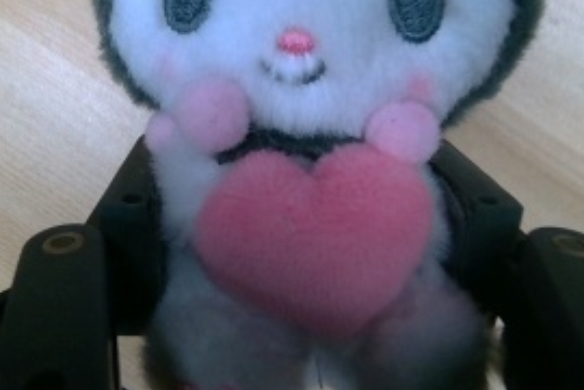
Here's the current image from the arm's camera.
Input: Could a parallel gripper set to 60 mm close around the pink heart at x=310, y=239? (yes/no)
Output: yes
